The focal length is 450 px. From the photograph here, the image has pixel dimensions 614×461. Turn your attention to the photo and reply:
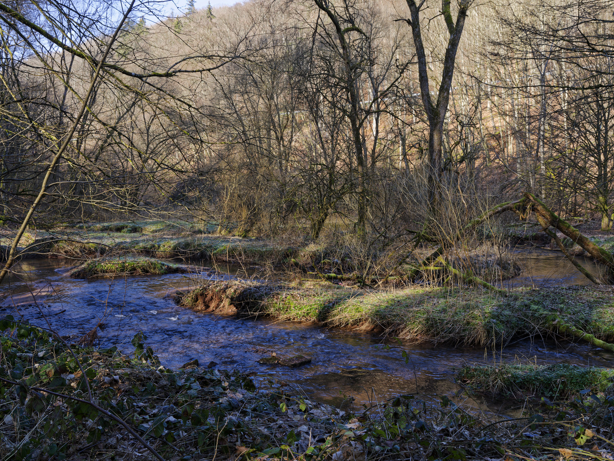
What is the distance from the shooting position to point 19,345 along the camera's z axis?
4.26m

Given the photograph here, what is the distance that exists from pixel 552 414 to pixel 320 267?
765cm

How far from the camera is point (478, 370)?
5121 mm

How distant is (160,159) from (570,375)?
15.9ft

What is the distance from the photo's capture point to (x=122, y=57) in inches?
175

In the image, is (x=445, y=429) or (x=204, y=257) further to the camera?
(x=204, y=257)

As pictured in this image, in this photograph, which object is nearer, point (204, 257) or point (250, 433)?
point (250, 433)

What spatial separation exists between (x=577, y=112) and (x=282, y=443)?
11.4 meters

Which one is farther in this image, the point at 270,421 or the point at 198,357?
the point at 198,357

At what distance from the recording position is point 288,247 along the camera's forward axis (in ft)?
41.5

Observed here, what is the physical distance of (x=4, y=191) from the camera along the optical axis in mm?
3940

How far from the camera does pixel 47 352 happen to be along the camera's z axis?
405cm

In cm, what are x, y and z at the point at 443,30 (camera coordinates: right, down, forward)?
(875, -1282, 2864)

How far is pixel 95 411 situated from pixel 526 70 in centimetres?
1531

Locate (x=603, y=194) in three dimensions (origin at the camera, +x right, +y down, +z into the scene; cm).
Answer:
(920, -112, 1389)

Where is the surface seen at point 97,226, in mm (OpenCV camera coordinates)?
(-8196, -158, 17422)

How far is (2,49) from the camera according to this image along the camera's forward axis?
12.8 feet

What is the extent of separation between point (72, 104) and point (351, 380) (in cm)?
460

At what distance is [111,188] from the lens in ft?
12.2

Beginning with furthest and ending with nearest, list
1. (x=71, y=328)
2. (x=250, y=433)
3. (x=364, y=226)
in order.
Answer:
(x=364, y=226)
(x=71, y=328)
(x=250, y=433)

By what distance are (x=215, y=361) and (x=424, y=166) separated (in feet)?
21.3

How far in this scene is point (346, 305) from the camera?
779 cm

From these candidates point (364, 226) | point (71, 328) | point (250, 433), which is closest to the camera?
point (250, 433)
